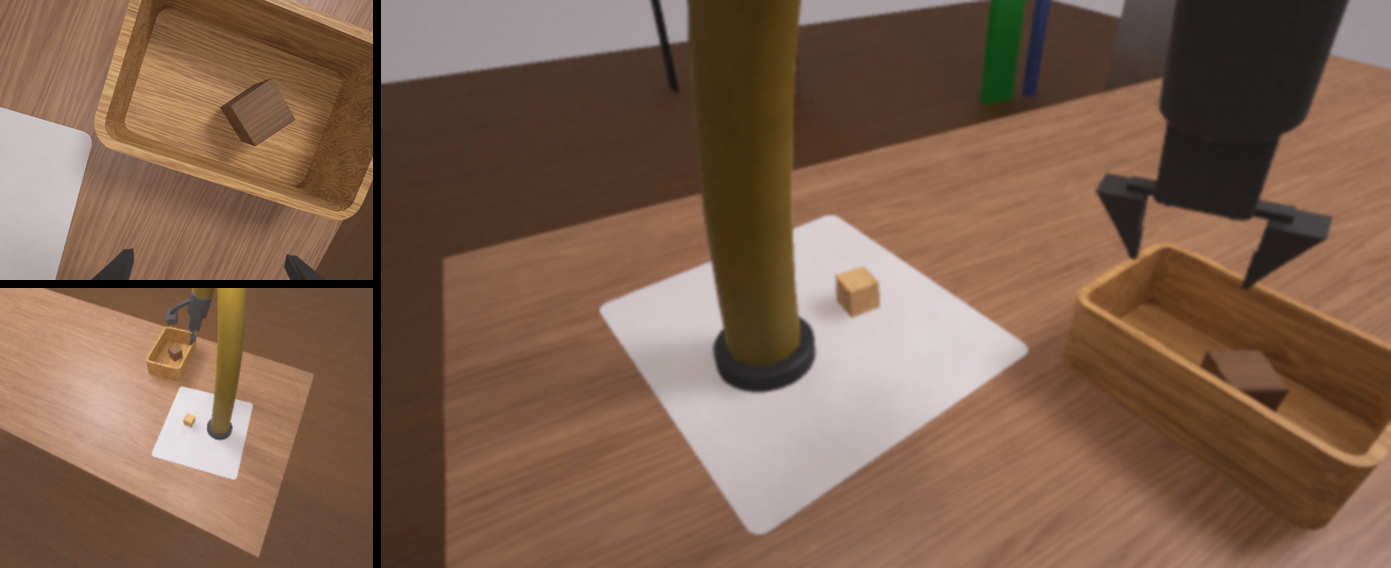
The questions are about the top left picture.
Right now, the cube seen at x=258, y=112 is 14 centimeters from the gripper tips.
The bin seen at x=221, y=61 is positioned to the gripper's right.
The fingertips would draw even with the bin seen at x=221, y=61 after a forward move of 17 centimeters.
